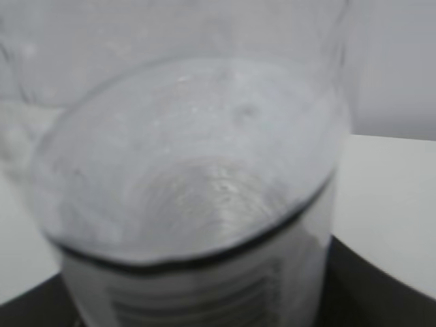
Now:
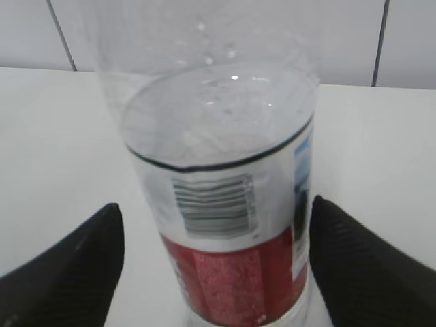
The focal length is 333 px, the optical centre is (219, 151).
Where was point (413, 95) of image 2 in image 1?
[379, 144]
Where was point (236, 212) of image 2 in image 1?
moved
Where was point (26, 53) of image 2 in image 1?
out of view
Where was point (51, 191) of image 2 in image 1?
out of view
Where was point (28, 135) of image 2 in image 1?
out of view
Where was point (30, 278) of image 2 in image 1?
on the gripper
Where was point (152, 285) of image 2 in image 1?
out of view
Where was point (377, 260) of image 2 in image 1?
on the gripper
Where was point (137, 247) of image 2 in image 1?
out of view
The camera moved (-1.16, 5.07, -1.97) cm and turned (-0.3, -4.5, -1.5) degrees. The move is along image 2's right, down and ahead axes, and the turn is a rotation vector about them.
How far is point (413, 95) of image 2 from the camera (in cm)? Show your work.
Match in image 1: (379, 144)
Lens distortion: small
Without the rotation = (379, 144) rotated by (0.3, 4.5, 1.5) degrees = (413, 147)
Disparity in y = 147 - 95 = 52 px
Pixels from centre = 147 - 151 = -4 px
Depth = (focal length * move down - pixels from centre * move ahead) / disparity = (333 * 5.07 - (-4) * (-1.97)) / 52 = (1688.31 - 7.88) / 52 = 1680.43 / 52 = 32.3 cm
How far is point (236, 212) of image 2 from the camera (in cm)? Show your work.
Match in image 1: it moved, so can't triangulate
Estimated depth ~ 10.2 cm
